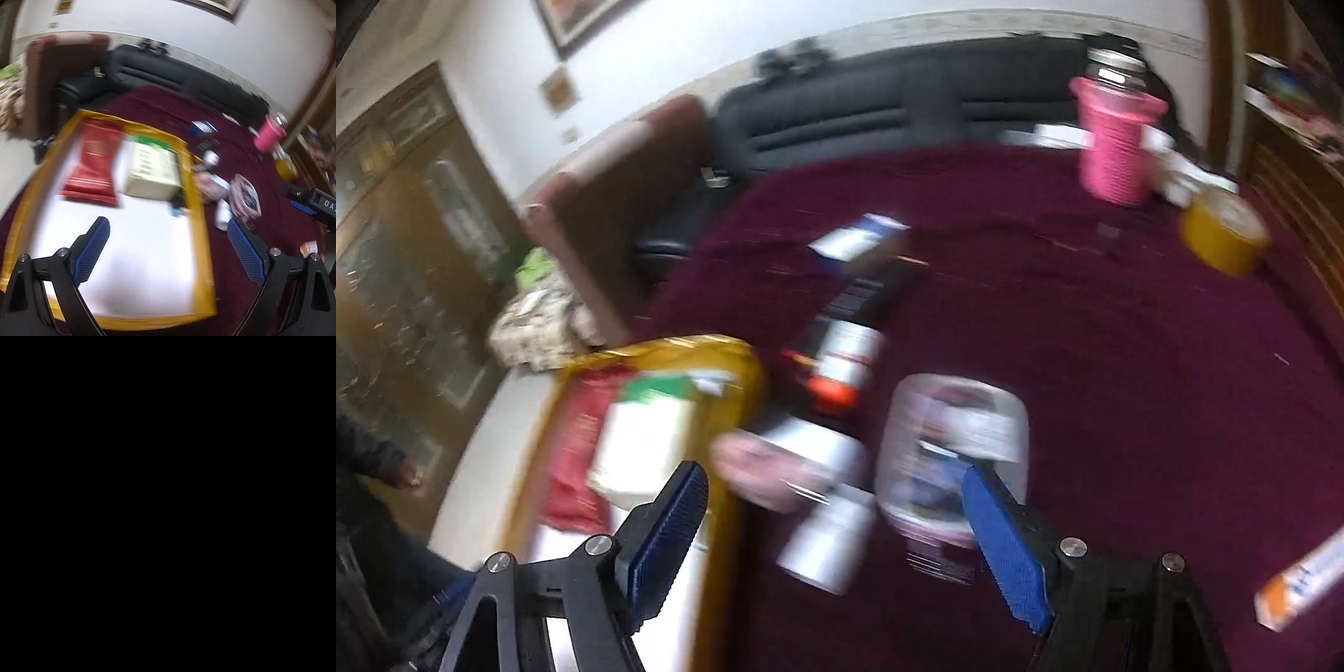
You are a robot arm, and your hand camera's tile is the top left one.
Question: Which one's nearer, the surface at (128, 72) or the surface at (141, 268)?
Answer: the surface at (141, 268)

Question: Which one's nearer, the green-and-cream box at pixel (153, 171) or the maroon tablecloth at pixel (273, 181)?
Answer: the green-and-cream box

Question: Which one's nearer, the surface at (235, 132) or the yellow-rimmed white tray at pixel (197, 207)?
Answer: the yellow-rimmed white tray at pixel (197, 207)

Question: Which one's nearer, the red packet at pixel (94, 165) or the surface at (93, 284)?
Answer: the surface at (93, 284)

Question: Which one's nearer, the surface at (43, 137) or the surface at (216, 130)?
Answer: the surface at (216, 130)

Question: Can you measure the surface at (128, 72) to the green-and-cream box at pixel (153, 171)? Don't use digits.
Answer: one hundred forty-four centimetres

